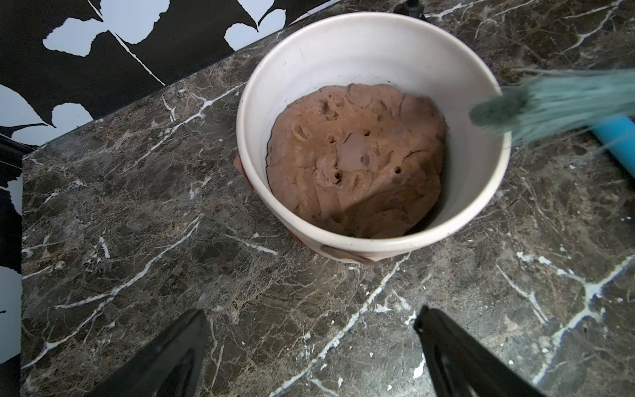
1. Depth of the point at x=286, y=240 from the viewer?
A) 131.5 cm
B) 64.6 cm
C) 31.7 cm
C) 31.7 cm
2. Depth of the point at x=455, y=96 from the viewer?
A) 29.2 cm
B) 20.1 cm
B) 20.1 cm
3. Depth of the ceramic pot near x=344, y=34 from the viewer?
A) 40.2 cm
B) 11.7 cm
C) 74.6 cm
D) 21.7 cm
D) 21.7 cm
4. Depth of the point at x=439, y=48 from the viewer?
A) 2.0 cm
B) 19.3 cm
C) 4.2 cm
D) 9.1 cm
B) 19.3 cm
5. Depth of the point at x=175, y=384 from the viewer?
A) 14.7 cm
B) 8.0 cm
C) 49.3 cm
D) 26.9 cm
B) 8.0 cm
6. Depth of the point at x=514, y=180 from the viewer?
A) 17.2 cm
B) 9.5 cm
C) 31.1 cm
C) 31.1 cm
